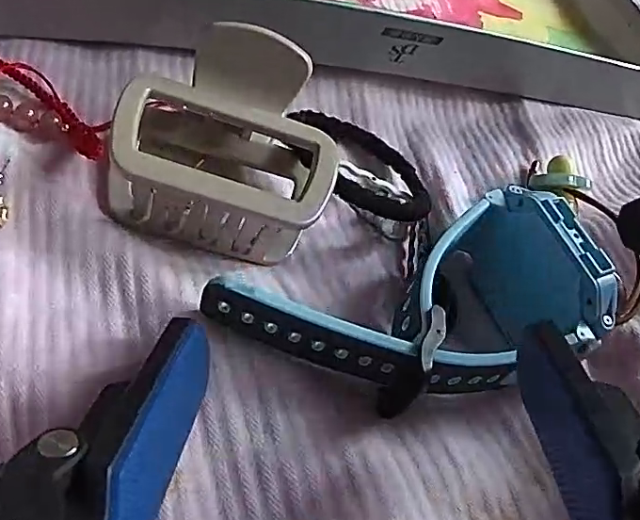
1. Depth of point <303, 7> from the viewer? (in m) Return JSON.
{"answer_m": 0.172}
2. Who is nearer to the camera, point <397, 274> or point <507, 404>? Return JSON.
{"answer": "point <507, 404>"}
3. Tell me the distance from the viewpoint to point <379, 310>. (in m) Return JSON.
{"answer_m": 0.161}
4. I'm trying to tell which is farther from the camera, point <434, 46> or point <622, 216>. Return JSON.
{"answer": "point <434, 46>"}
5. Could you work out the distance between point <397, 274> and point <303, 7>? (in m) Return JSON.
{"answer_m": 0.089}
